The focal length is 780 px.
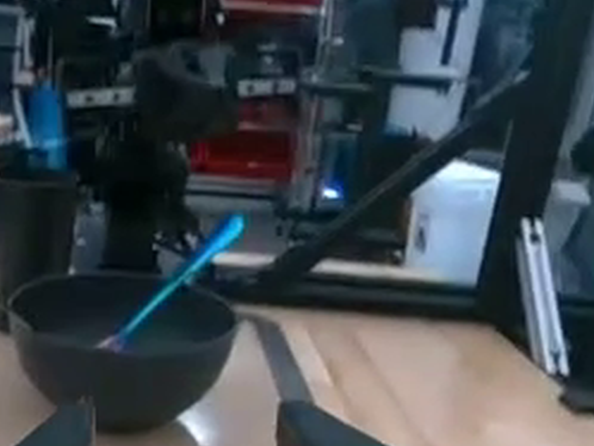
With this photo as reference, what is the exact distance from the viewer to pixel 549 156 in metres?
0.782

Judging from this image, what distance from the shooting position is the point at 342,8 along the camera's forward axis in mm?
4419

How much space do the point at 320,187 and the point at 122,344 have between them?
4.269 m

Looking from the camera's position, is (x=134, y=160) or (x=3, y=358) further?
(x=134, y=160)

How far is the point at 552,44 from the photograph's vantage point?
0.758 metres

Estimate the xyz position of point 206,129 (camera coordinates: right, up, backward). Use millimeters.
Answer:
(-63, 64, -540)

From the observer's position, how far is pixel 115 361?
422 mm

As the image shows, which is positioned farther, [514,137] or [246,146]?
[246,146]

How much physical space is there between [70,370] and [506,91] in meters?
0.503

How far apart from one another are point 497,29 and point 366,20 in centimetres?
70.8

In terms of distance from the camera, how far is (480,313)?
81.4cm

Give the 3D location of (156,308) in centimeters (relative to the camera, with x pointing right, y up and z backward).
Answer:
(-10.2, -6.2, -55.6)

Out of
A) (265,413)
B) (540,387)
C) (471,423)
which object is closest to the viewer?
(265,413)

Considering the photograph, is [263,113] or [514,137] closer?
[263,113]

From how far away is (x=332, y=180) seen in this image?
4.791 meters

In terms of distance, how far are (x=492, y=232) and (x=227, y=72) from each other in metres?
0.354

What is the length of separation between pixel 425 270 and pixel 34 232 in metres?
0.517

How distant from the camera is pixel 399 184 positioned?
2.509 ft

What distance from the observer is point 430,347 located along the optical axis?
725mm

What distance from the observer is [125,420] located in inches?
17.72

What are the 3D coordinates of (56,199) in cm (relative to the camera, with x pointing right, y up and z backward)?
(-18.3, 2.0, -57.3)

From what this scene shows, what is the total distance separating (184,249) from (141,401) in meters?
0.324

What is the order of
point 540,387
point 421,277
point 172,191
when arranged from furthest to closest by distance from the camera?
1. point 421,277
2. point 172,191
3. point 540,387
